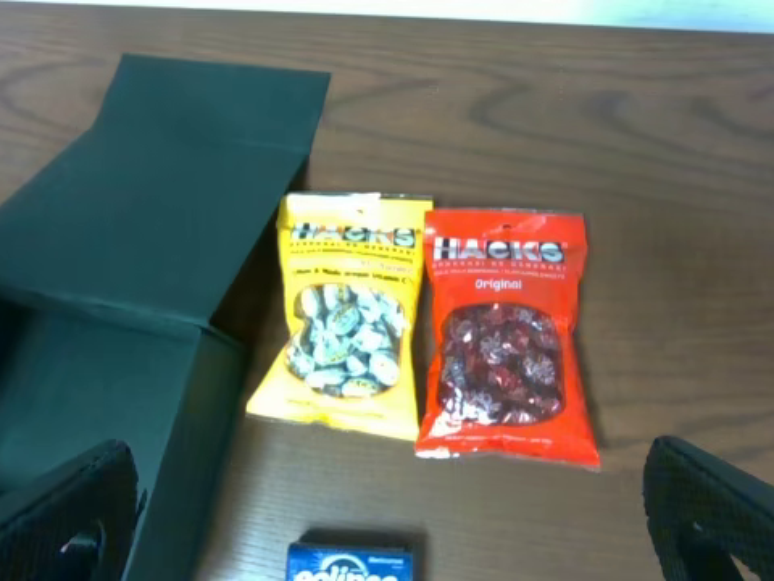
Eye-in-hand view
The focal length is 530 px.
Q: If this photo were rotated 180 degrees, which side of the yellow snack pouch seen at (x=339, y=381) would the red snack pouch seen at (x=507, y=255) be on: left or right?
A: Left
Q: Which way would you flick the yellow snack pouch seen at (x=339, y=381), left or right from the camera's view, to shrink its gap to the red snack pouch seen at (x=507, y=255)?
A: Right
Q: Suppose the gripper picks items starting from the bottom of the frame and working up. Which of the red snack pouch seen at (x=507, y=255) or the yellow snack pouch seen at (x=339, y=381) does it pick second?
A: The red snack pouch
